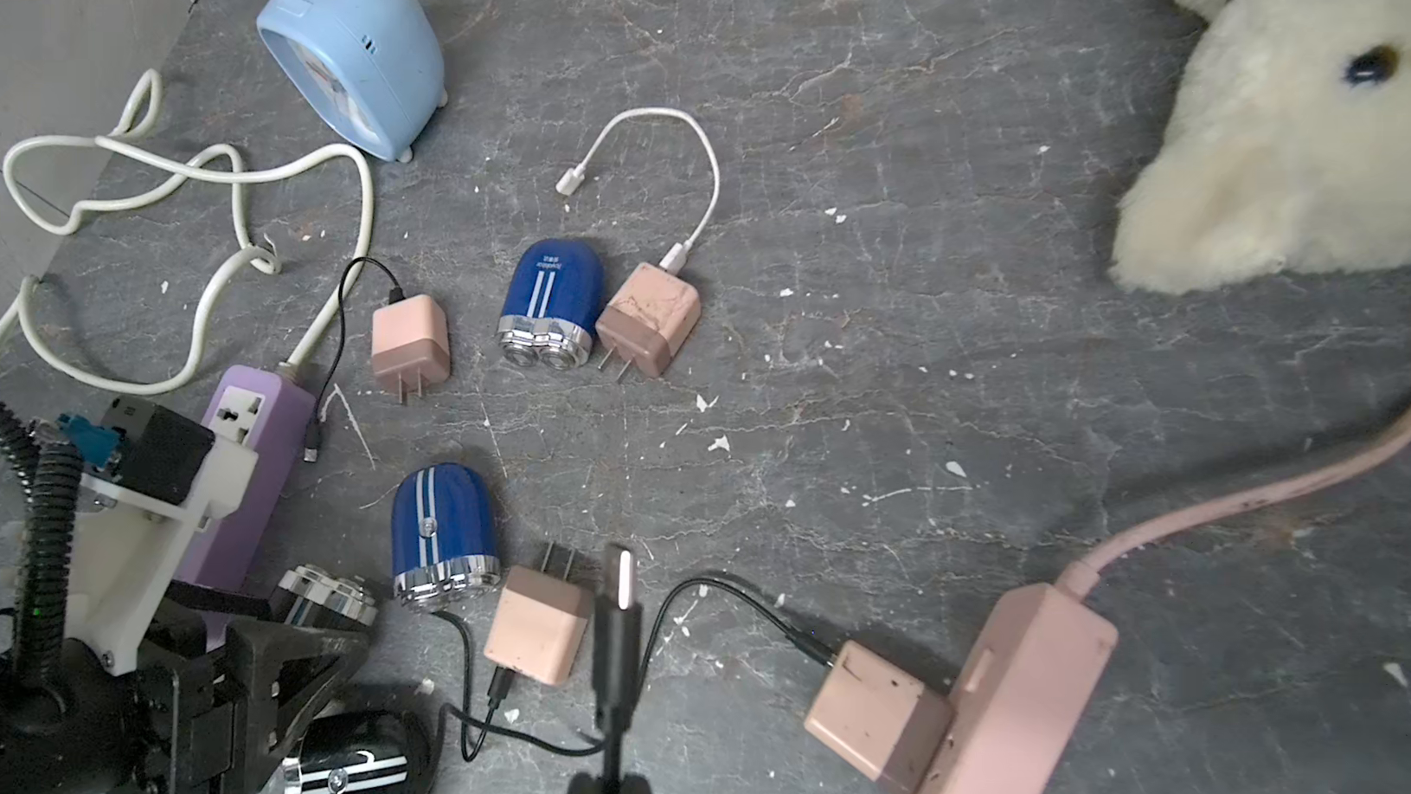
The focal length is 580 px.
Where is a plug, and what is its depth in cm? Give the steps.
Location: (646, 322)
Endpoints: (619, 291), (686, 338)
Size in the image = √((686 − 619)² + (338 − 291)²) = 82 px
Actual size ≈ 4.5 cm
Distance = focal length × actual size / size in the image = 580 × 4.5 / 82 = 31.8 cm
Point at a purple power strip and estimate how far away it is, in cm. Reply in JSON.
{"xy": [272, 427], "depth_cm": 35.0}
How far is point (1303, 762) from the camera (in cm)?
22.1
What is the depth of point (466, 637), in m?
0.308
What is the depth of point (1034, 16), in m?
0.340
